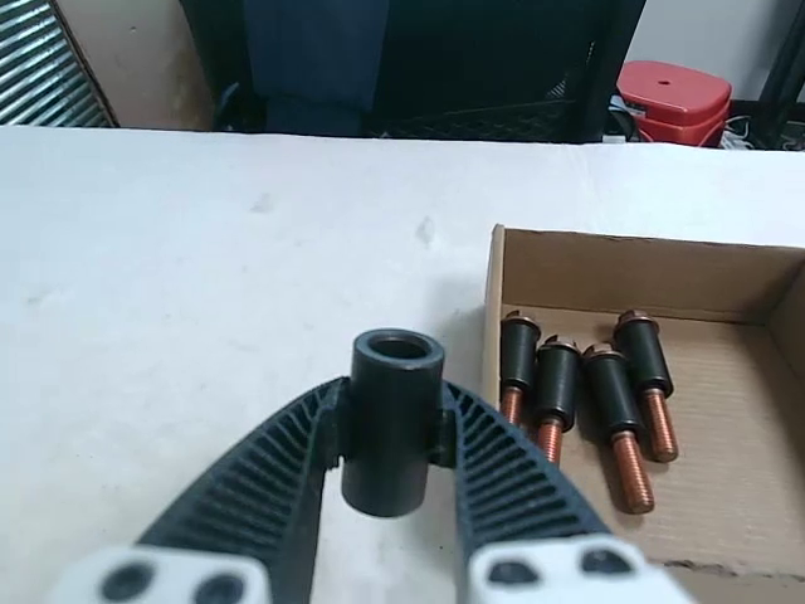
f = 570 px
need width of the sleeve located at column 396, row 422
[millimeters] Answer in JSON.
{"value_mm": 21}
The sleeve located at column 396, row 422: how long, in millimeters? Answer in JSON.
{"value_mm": 43}
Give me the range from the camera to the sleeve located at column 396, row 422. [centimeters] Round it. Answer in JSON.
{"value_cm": 12}
